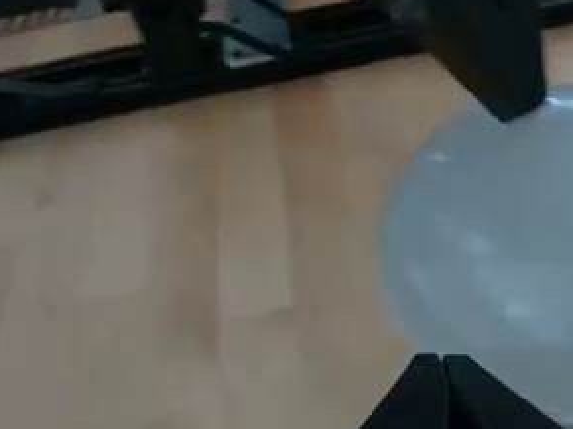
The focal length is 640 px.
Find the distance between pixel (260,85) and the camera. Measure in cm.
52.3 centimetres

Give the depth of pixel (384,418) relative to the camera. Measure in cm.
7.7 centimetres

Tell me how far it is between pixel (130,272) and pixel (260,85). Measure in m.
0.199 metres

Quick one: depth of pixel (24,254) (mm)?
432 millimetres

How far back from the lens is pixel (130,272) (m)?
0.398 metres

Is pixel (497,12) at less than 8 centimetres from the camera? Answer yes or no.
no

